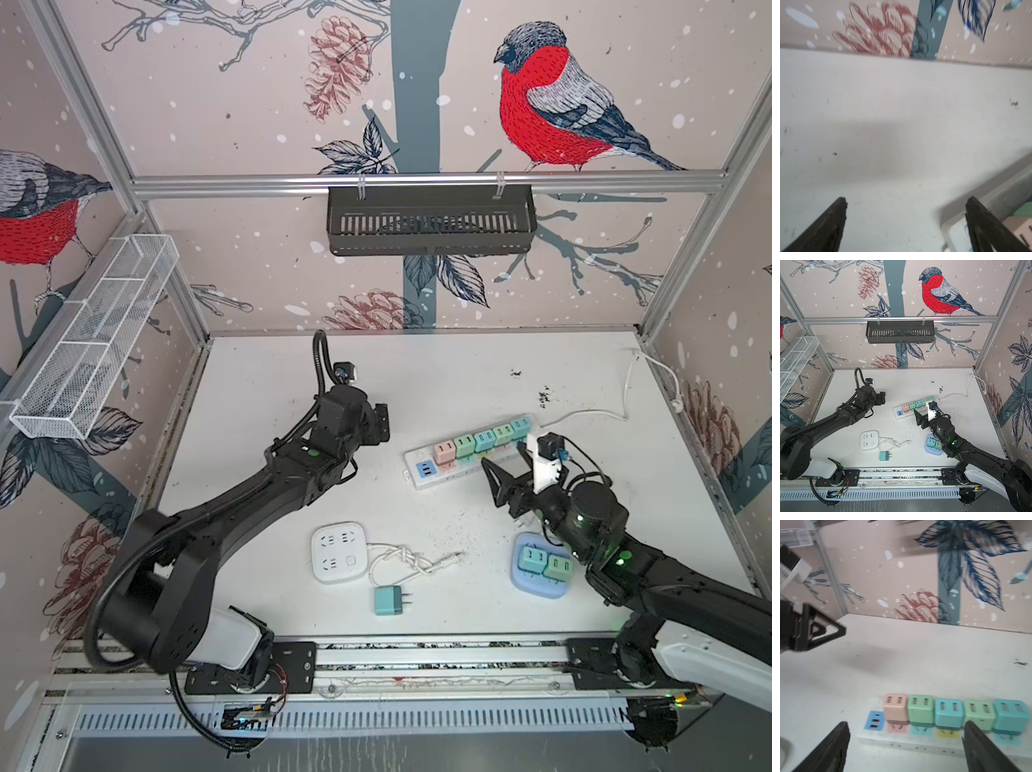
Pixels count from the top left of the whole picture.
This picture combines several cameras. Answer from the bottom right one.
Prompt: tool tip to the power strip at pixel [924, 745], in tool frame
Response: right: 2.9 cm, then down: 14.7 cm, then forward: 7.6 cm

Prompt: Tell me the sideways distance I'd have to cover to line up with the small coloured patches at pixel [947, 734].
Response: right: 6.7 cm

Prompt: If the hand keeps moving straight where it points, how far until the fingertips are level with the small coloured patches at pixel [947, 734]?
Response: approx. 8.6 cm

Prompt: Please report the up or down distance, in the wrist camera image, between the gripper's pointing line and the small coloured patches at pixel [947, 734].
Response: down: 13.8 cm

